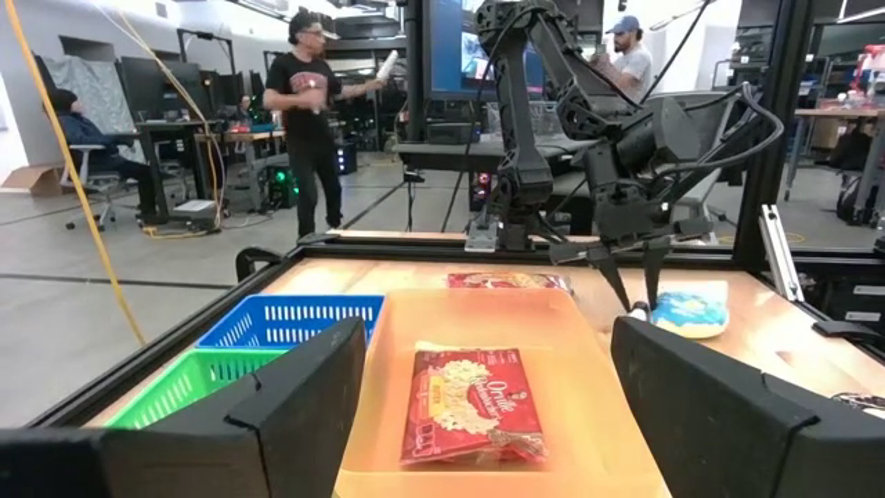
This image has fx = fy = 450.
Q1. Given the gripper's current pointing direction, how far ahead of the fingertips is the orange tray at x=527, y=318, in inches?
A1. Approx. 12.7 in.

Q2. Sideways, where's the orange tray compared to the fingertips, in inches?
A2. Right 2.9 in.

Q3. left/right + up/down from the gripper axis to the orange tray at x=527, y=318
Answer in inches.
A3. Right 2.9 in, down 6.7 in.

